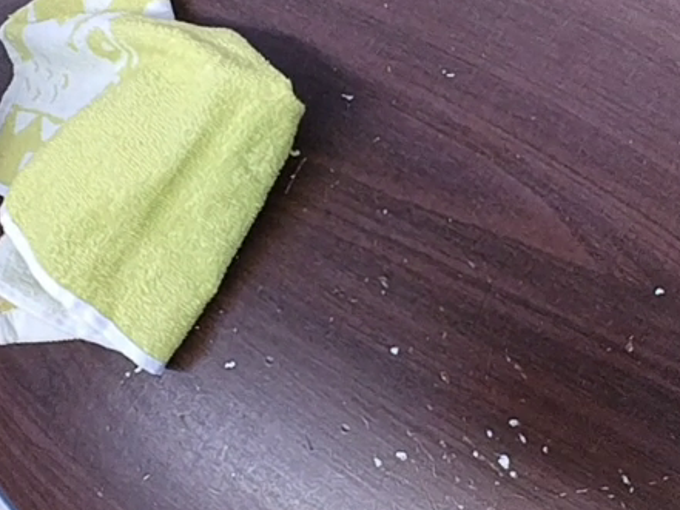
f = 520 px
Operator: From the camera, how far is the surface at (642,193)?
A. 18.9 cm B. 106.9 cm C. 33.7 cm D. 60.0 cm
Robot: A
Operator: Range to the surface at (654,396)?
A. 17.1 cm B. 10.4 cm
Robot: A
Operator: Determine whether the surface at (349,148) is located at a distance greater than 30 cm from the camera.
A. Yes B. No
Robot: B
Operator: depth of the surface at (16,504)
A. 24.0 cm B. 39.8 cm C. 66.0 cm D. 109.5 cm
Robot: A
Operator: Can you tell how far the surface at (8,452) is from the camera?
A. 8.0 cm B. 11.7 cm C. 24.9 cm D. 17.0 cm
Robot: C
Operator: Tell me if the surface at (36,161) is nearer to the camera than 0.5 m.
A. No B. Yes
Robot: B
